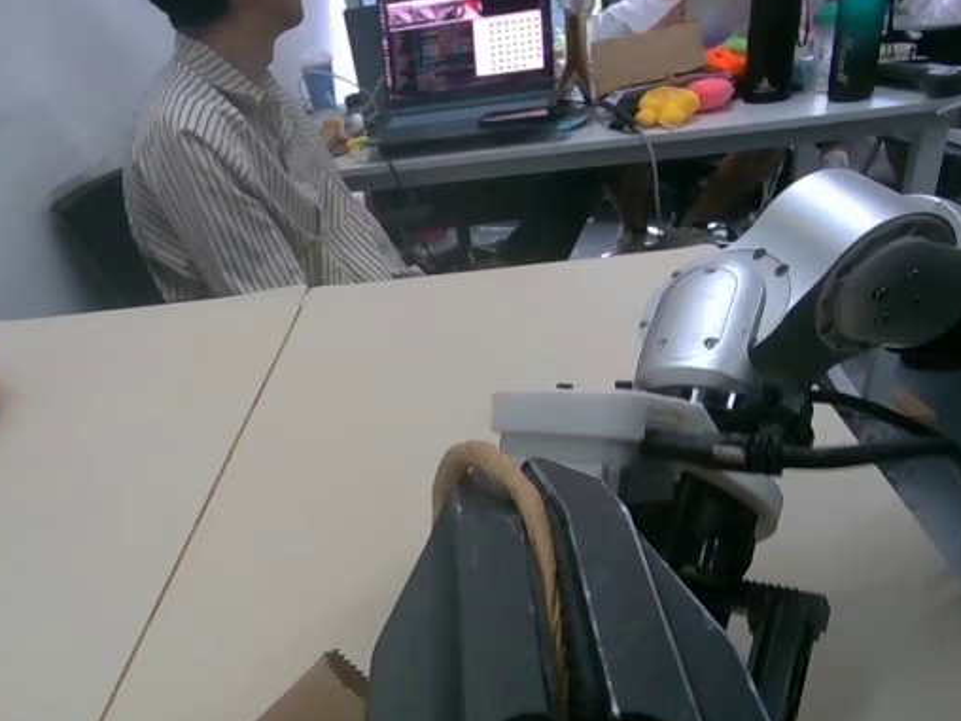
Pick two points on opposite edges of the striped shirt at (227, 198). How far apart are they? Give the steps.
Physical span ≈ 27.7 cm
Endpoints: (145, 255), (316, 139)
Apparent span = sqrt((316 - 145)^2 + (255 - 139)^2) = 207 px
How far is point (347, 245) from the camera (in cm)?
101.2
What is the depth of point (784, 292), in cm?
26.7
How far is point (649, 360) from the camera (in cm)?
28.4
